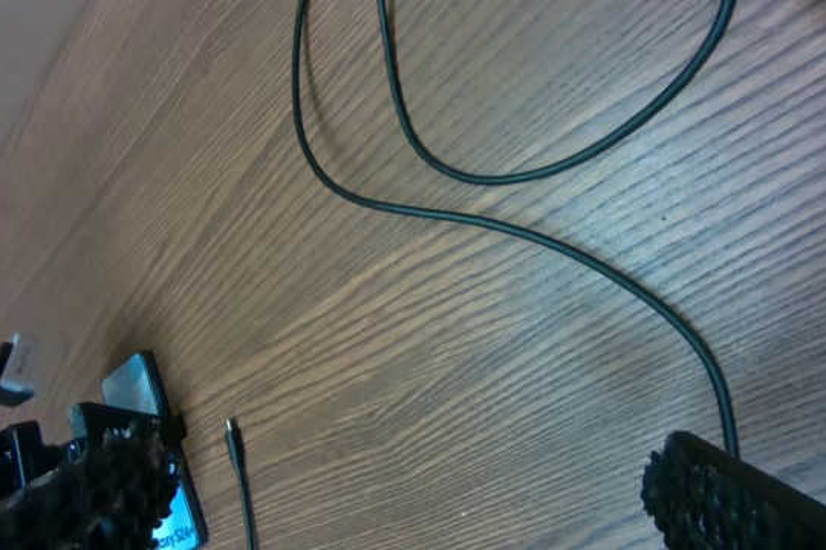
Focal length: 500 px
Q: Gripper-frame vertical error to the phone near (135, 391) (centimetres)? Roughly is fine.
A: The gripper should go 18 cm down.
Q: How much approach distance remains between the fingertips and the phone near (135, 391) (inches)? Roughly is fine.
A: 10 in ahead.
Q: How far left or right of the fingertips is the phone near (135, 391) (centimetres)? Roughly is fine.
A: Should be 23 cm to the left.
